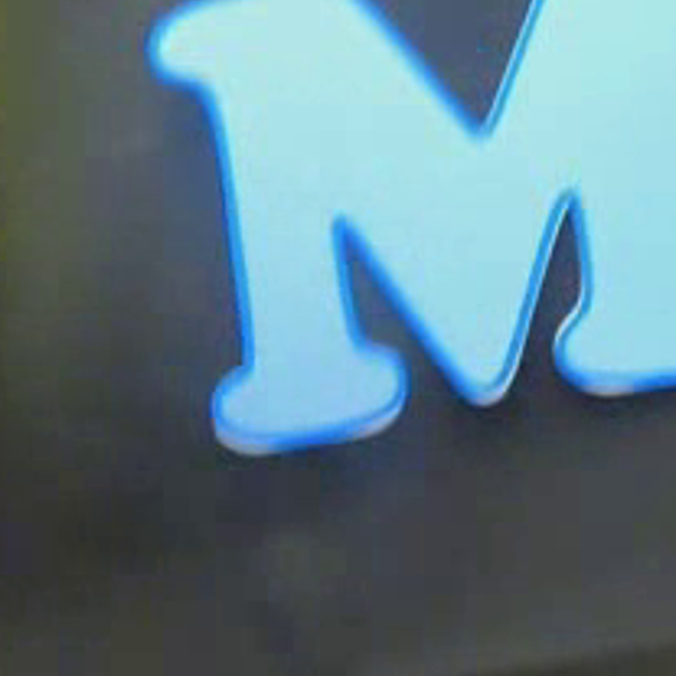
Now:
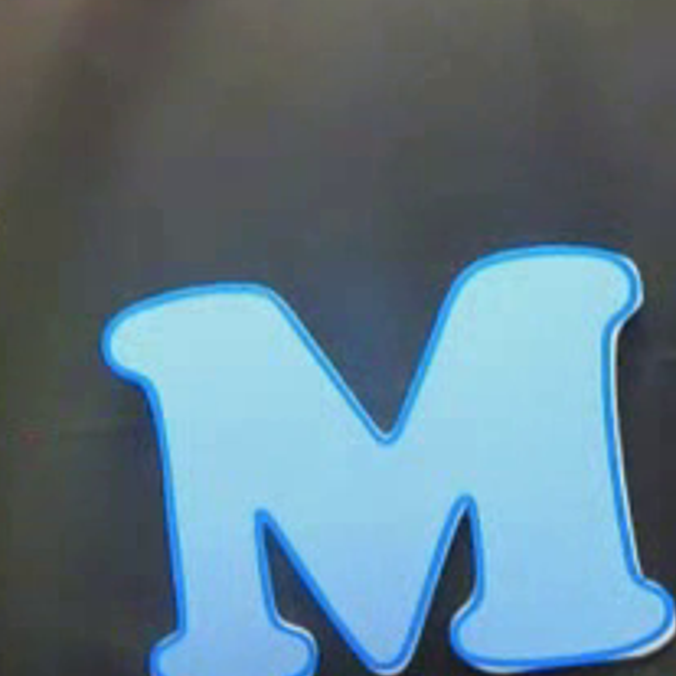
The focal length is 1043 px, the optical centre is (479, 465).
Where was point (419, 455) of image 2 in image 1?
[515, 151]
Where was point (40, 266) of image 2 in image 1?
out of view
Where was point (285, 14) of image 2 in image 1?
out of view
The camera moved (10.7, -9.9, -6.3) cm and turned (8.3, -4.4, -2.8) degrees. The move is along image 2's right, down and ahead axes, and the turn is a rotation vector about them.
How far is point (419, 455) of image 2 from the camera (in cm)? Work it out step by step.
Match in image 1: (515, 151)
Lens distortion: too large to triangulate
Estimated depth ≈ 62.1 cm
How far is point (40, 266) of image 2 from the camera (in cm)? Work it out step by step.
Match in image 1: out of view, so can't triangulate
Estimated depth ≈ 63.5 cm
